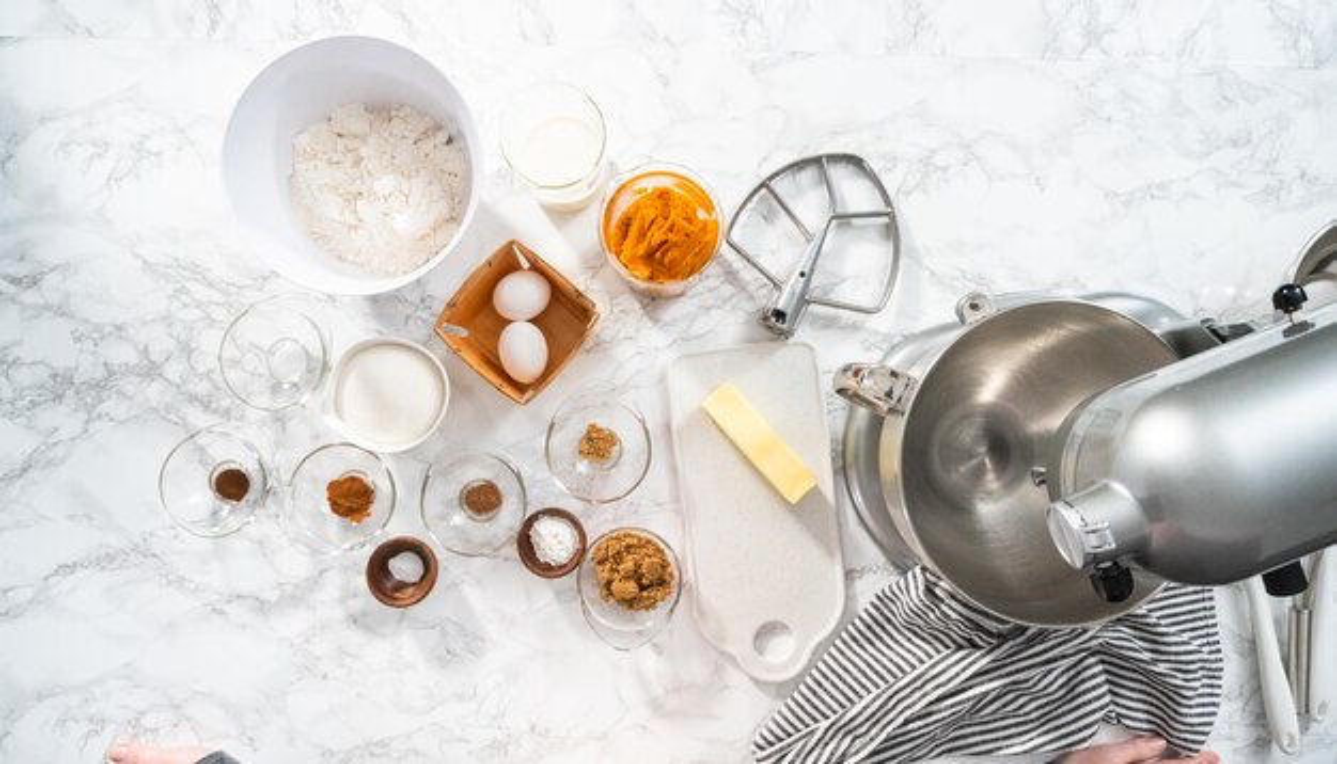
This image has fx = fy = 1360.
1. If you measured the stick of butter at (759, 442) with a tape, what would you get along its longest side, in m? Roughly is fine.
0.12 m
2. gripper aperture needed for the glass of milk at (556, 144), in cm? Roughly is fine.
9 cm
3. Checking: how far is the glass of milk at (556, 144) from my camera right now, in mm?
1154 mm
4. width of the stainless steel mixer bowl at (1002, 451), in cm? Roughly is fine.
24 cm
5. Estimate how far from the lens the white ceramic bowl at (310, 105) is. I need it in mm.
1082 mm
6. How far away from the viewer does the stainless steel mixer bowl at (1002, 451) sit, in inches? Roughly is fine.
43 in
